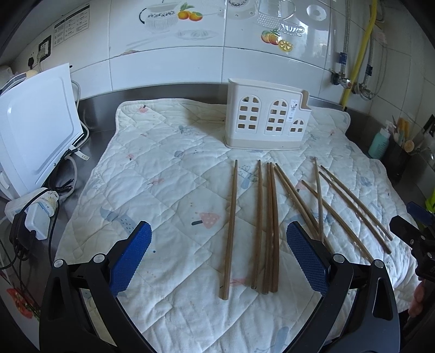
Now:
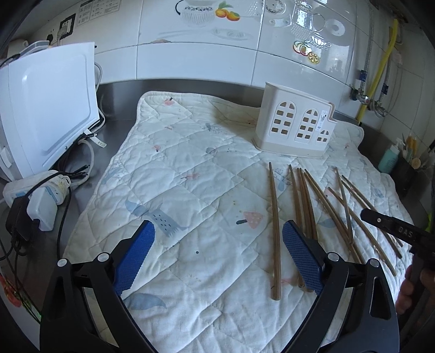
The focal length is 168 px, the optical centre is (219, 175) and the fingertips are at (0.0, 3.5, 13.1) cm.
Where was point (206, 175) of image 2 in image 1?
[170, 179]
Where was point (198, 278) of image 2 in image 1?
[154, 274]
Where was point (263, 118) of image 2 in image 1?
[229, 115]
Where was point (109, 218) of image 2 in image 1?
[87, 224]
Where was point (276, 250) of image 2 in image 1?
[228, 250]
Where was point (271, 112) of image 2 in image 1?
[235, 108]
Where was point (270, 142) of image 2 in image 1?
[238, 138]
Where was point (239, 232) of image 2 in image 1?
[193, 232]
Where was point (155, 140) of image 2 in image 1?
[130, 148]
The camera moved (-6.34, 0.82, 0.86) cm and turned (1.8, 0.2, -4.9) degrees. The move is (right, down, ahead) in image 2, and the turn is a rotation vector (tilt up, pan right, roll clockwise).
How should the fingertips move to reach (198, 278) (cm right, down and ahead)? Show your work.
Same point in image 1: (154, 274)
Lens distortion: too large to triangulate
Depth by eye ~ 14.2 cm
Right of the camera ~ -2.0 cm
Down from the camera ~ 10.1 cm
From the fingertips = (right, down, depth) - fingertips = (-2.0, 10.1, 14.2) - (0.0, 3.5, 13.1) = (-2.0, 6.6, 1.1) cm
Would closing now pinch that exact spot? no
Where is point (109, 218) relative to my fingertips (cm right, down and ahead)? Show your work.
Same point in image 1: (87, 224)
Lens distortion: too large to triangulate
Depth by eye ~ 17.4 cm
Right of the camera ~ -13.9 cm
Down from the camera ~ 5.4 cm
From the fingertips = (right, down, depth) - fingertips = (-13.9, 5.4, 17.4) - (0.0, 3.5, 13.1) = (-13.9, 1.9, 4.3) cm
Would closing now pinch that exact spot? no
